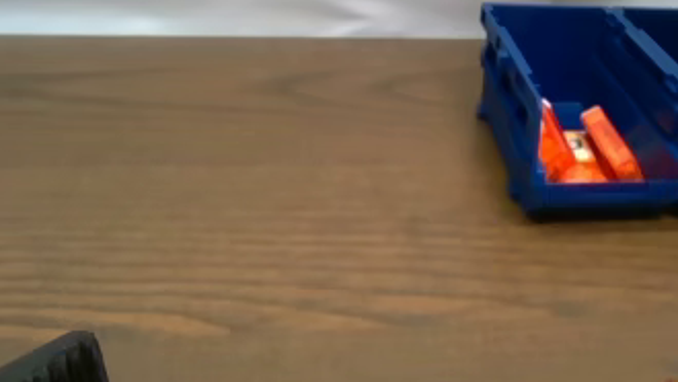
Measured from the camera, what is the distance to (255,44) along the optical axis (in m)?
0.606

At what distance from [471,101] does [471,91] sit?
0.020 m

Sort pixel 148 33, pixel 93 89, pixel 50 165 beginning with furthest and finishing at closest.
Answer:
1. pixel 148 33
2. pixel 93 89
3. pixel 50 165

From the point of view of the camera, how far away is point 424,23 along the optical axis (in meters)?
0.610

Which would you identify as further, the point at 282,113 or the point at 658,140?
the point at 282,113

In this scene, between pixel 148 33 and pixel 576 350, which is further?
pixel 148 33

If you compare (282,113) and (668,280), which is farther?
(282,113)

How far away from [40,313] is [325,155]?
19.5cm

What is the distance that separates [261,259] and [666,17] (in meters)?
0.349

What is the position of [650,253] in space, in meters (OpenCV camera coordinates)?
(0.181, 0.037, 0.373)

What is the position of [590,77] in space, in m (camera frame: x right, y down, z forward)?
(0.194, -0.087, 0.489)

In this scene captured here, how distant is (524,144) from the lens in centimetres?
38.7

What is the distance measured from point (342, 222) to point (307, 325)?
0.080 metres

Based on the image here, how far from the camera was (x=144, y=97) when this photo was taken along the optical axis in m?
0.524

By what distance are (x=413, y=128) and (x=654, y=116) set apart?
0.553ft

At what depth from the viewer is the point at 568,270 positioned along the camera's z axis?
1.196ft

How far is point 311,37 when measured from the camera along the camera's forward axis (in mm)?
621

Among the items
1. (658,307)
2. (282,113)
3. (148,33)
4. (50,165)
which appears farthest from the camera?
(148,33)

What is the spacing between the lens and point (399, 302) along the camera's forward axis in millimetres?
347

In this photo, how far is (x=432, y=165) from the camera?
0.449 metres

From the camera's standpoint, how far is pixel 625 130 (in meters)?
0.433

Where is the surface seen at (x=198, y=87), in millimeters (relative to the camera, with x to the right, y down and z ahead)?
(-110, -83, 537)

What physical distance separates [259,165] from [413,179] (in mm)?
102
